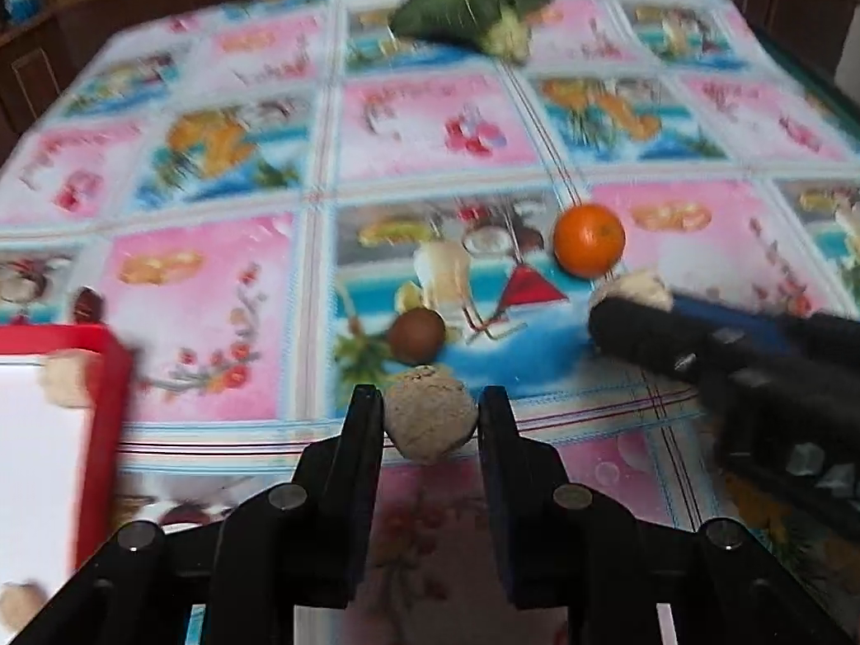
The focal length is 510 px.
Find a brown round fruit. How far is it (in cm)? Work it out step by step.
Pixel: (415, 337)
Endpoints: (403, 363), (430, 309)
Apparent span = sqrt((430 - 403)^2 + (363 - 309)^2) = 60 px
Physical span: about 2.4 cm
Depth = focal length * physical span / apparent span = 510 * 2.4 / 60 = 20.4 cm
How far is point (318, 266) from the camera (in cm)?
25.3
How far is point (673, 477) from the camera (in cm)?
17.1
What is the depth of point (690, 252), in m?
0.251
